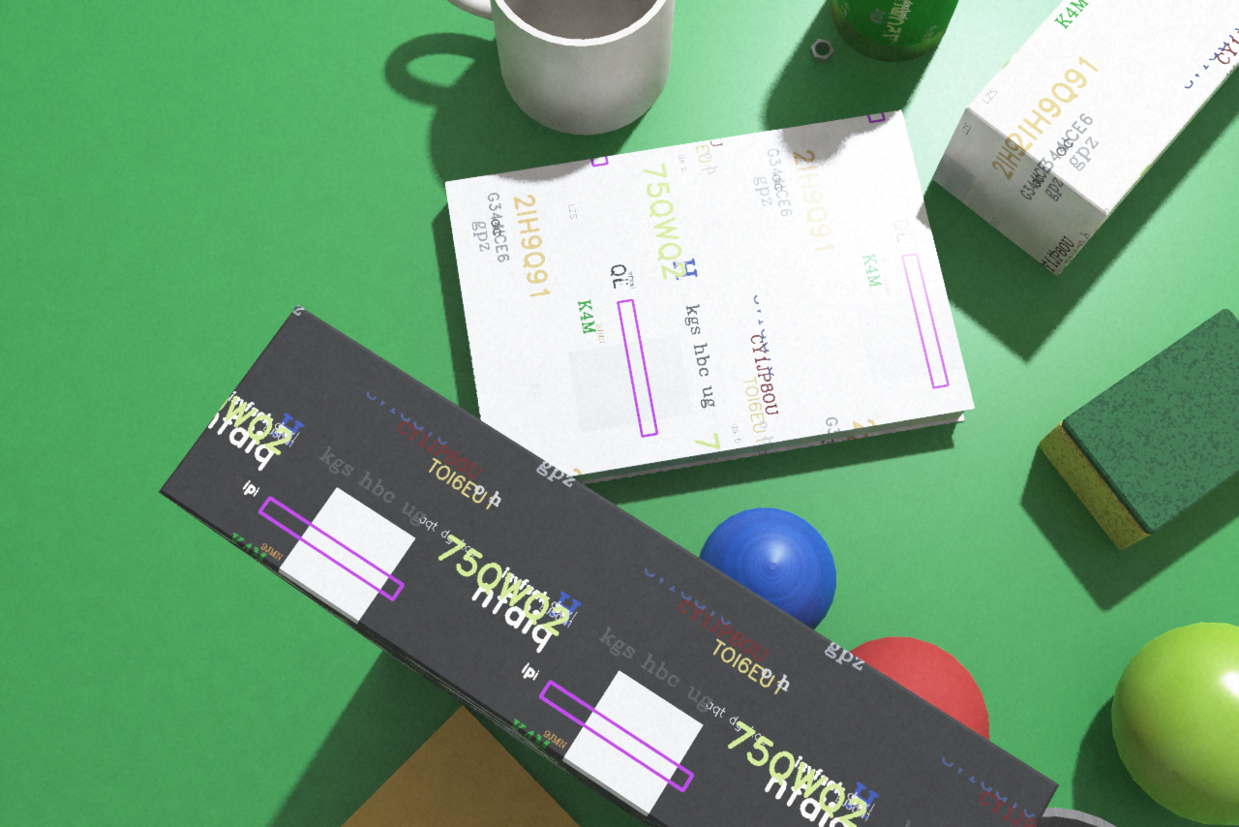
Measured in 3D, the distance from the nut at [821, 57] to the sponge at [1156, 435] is twenty-three centimetres.
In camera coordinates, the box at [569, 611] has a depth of thirty-one centimetres.
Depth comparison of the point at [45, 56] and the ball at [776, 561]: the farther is the point at [45, 56].
